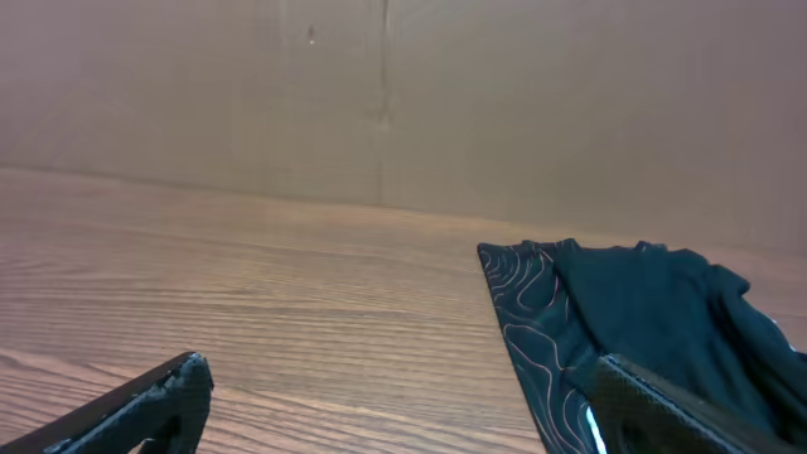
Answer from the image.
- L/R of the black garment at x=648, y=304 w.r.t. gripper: right
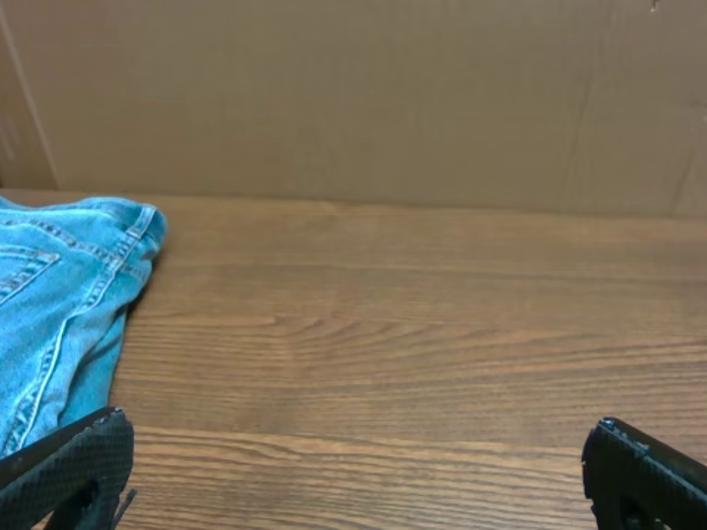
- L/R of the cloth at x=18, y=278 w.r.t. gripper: left
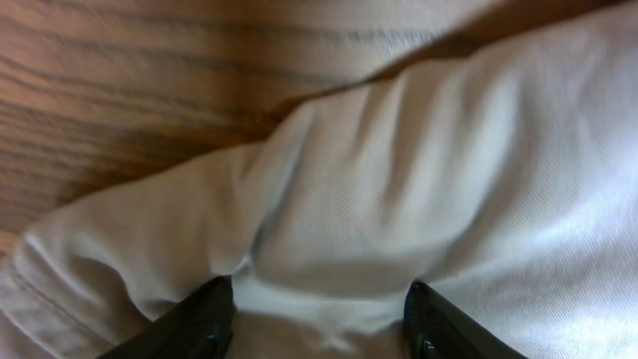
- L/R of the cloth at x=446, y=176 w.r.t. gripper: right
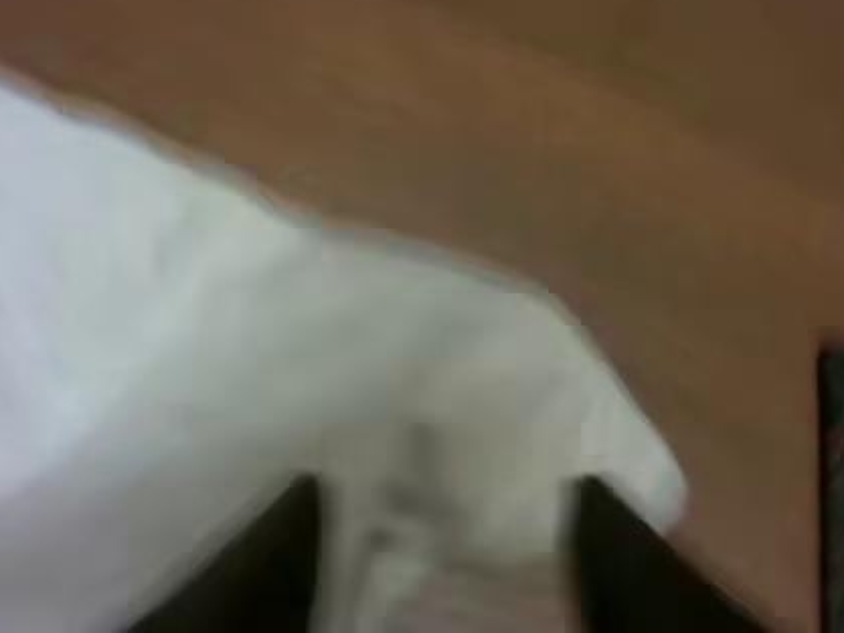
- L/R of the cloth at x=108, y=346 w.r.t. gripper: left
